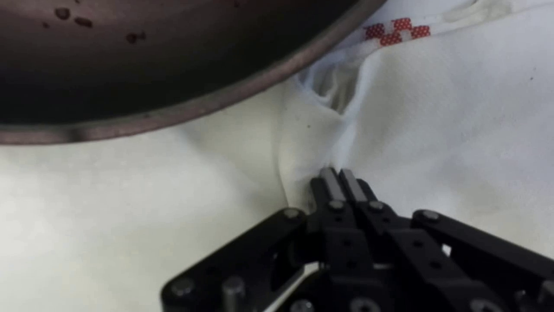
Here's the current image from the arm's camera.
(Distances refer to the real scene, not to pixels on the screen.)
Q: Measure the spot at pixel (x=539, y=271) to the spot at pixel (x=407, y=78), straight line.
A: ~99 millimeters.
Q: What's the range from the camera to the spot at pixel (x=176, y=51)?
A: ~146 millimeters.
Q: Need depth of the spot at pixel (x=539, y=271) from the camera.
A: ~95 millimeters.
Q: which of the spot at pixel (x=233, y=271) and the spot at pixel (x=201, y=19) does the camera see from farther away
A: The spot at pixel (x=201, y=19).
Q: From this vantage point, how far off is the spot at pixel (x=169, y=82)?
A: ~133 millimeters.
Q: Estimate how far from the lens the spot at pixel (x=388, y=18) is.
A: ~160 millimeters.
